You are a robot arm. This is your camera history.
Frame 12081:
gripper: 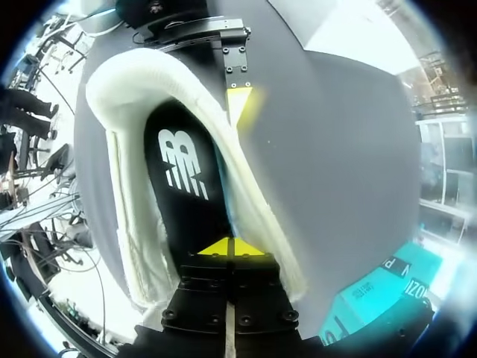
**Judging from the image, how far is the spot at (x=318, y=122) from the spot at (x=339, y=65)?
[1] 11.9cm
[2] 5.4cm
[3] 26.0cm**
1

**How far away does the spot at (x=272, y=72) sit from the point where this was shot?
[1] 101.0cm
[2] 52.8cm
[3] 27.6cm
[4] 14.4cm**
4

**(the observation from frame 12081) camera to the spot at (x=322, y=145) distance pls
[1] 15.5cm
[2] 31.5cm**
1

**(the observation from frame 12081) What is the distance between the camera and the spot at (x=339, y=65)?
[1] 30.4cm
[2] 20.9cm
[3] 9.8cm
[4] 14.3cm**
4

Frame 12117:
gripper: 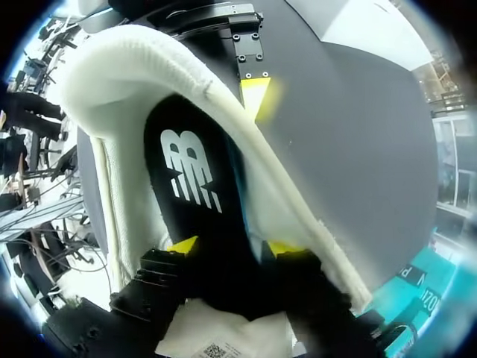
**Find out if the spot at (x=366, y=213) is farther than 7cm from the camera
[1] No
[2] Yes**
2

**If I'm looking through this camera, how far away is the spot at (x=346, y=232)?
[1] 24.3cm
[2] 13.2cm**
2

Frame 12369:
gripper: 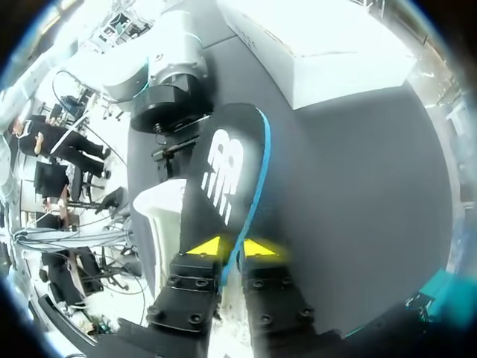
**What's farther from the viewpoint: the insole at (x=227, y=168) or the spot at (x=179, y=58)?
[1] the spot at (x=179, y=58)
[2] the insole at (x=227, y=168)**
1

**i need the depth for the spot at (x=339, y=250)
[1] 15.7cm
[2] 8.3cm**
1

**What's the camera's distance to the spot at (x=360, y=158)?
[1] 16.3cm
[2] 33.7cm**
1

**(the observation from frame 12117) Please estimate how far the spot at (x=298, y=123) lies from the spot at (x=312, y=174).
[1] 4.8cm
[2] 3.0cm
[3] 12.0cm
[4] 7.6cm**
1

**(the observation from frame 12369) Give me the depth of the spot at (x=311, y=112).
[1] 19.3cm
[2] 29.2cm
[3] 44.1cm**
1

